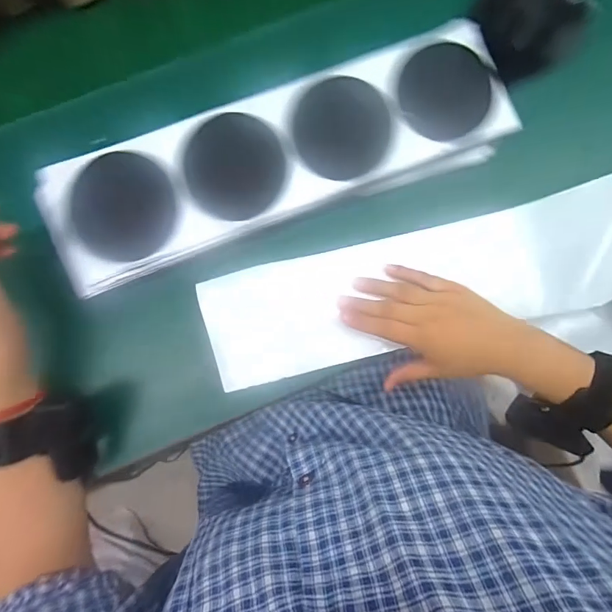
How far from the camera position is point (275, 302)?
393 millimetres

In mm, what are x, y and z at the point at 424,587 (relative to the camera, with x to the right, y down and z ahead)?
(62, 147, 214)

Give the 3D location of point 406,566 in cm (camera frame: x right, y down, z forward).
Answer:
(5.5, 14.3, 22.6)

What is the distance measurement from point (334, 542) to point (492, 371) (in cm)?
20.8

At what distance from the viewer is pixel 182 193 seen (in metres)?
0.356

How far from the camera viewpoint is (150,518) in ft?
3.300

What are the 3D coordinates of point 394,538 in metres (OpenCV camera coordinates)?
(0.052, 0.136, 0.241)

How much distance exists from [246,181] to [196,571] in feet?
0.994

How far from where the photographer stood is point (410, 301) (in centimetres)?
37.2

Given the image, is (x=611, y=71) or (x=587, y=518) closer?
(x=587, y=518)

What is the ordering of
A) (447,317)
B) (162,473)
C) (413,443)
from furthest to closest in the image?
(162,473), (447,317), (413,443)

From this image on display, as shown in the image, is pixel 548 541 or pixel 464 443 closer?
pixel 548 541

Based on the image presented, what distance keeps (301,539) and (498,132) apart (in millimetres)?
373

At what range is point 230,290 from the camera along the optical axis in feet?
1.247

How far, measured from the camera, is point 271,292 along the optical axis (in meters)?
0.393

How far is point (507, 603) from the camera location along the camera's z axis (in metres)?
0.205

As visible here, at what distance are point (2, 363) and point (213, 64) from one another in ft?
1.345

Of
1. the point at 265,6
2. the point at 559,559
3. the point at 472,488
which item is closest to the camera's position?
the point at 559,559

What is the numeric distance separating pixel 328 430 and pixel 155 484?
31.80 inches

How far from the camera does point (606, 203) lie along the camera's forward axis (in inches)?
13.71

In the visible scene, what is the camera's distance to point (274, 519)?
0.289 meters

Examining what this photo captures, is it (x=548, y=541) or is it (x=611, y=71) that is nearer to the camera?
(x=548, y=541)

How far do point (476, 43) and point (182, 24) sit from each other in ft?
1.090
